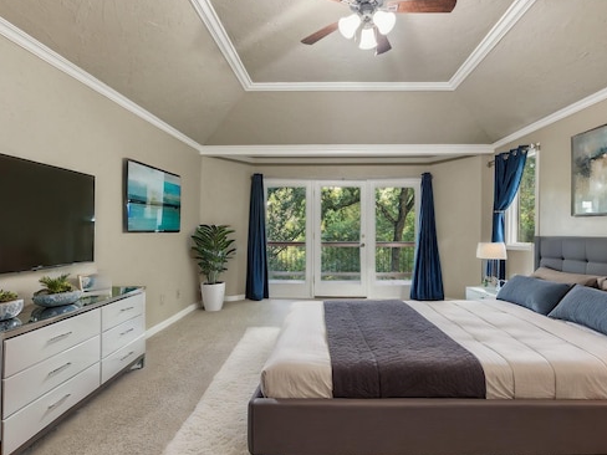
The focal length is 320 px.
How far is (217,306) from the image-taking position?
193 inches

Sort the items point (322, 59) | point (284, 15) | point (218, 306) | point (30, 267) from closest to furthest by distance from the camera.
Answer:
point (30, 267) → point (284, 15) → point (322, 59) → point (218, 306)

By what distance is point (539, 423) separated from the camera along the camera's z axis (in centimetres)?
164

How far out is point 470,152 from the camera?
4.68m

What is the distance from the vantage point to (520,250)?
13.3 feet

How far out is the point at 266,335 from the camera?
374cm

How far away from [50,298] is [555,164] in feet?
15.2

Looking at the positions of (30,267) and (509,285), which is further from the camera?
(509,285)

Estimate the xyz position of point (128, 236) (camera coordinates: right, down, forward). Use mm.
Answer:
(-1789, 97, 3414)

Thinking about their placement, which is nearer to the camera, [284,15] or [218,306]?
[284,15]

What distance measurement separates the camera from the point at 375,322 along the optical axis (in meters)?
2.48

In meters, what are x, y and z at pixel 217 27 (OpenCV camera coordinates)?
(-0.74, -1.73, 2.84)

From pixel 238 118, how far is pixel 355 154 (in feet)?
5.76

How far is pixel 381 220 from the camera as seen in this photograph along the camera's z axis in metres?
5.57

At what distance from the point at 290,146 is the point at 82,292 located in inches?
131

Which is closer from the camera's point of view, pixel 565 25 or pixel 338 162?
pixel 565 25

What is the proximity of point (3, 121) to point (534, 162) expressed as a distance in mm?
5089

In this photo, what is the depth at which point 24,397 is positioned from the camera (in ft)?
5.74

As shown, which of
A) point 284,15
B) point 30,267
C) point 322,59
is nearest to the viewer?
point 30,267

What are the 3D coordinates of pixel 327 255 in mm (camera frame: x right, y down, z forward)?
(441, 494, 5676)

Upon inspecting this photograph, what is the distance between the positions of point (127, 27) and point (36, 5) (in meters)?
0.56

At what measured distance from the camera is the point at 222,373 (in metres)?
2.79

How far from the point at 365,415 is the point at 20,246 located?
2.33m
